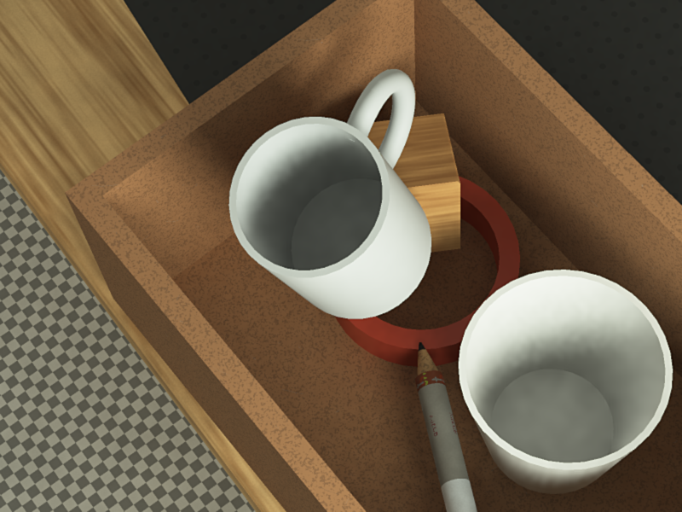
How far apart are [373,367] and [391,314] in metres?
0.029

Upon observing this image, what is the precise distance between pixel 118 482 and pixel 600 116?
83.8cm

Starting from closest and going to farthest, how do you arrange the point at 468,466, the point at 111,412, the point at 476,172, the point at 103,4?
the point at 468,466, the point at 476,172, the point at 103,4, the point at 111,412

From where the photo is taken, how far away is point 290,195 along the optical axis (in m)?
0.724

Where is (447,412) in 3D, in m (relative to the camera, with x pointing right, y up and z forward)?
(0.049, -0.072, 0.751)

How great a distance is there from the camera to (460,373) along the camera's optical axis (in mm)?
705

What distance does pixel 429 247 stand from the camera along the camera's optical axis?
72.7 centimetres

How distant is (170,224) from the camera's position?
2.548ft

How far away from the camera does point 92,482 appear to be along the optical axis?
61.42 inches

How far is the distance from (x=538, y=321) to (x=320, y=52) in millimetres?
159

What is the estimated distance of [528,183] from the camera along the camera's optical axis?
2.615 ft

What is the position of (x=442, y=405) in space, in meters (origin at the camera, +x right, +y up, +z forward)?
(0.047, -0.069, 0.752)

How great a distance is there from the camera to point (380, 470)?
0.777m

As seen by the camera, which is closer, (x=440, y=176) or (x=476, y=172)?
(x=440, y=176)

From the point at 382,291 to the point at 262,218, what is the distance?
60mm

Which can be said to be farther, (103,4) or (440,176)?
(103,4)

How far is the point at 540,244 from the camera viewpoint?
32.33 inches
